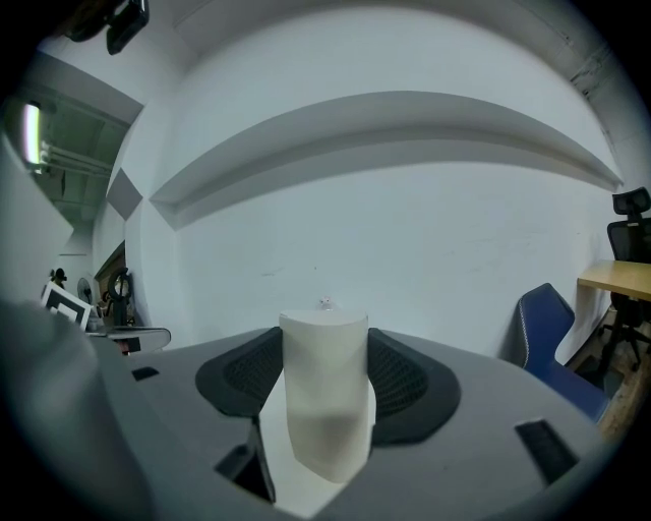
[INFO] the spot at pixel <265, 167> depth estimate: 43.5 centimetres.
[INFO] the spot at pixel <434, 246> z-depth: 36.7 centimetres.
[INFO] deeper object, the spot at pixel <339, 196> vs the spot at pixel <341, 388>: The spot at pixel <339, 196>.
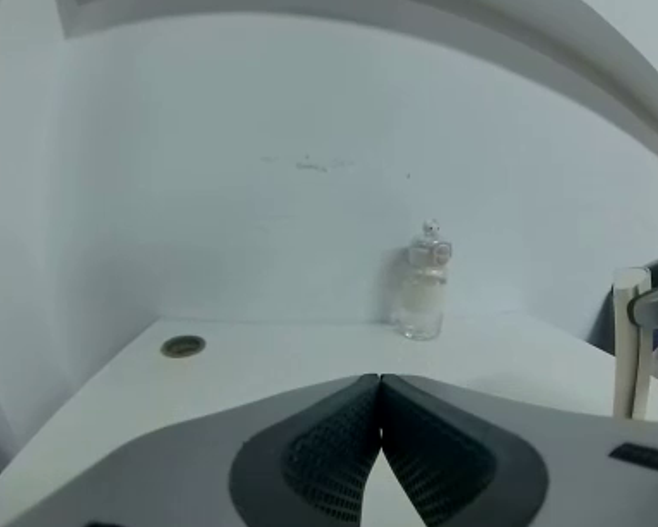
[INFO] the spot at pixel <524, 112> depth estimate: 38.0 centimetres.
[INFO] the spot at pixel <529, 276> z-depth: 47.2 centimetres.
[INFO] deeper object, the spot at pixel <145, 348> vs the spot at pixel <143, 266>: The spot at pixel <143, 266>.
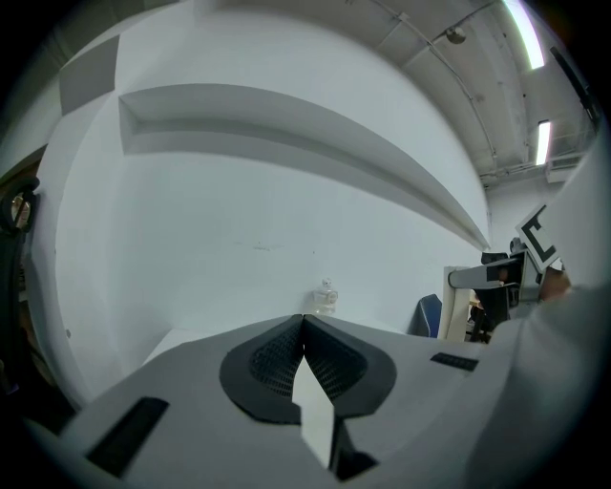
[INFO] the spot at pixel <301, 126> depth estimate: 36.7 centimetres.
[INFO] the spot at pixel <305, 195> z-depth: 42.2 centimetres.
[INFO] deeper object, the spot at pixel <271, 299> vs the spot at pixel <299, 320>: The spot at pixel <271, 299>.
